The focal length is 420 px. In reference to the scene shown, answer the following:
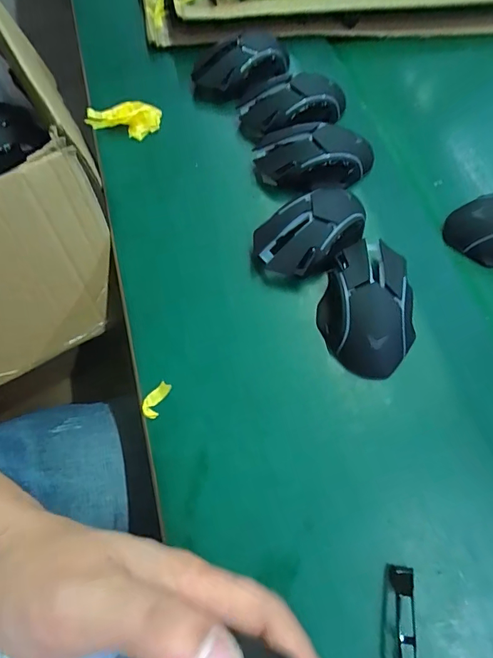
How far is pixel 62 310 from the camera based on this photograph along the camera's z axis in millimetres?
405

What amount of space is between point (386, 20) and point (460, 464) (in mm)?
513

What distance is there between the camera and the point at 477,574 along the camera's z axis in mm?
285

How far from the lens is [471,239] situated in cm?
38.9

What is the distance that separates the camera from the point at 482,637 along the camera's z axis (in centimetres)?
27.2

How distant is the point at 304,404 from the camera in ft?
1.10

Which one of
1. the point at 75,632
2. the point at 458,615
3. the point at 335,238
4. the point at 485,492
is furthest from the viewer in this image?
the point at 335,238

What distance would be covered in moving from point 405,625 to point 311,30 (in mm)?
587

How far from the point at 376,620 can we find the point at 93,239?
370mm

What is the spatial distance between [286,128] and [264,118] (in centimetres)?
3.3

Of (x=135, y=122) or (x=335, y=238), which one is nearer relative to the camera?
(x=335, y=238)

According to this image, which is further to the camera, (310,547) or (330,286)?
(330,286)

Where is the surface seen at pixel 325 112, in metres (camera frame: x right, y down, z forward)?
(0.082, -0.224, 0.438)

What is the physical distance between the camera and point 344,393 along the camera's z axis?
336 millimetres

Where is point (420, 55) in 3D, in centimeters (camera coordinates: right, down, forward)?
(21.4, -33.7, 52.2)

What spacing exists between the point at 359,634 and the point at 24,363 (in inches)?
14.31

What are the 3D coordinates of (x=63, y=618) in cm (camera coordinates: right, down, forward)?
(-6.4, 10.1, 14.8)

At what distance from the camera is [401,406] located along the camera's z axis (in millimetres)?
336

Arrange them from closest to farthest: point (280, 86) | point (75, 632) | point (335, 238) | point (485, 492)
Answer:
point (75, 632), point (485, 492), point (335, 238), point (280, 86)

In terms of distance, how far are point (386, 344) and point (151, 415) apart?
7.57 inches

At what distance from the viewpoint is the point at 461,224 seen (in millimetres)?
393

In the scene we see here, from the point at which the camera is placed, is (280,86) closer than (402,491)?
No

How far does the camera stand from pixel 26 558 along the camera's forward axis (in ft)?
0.57
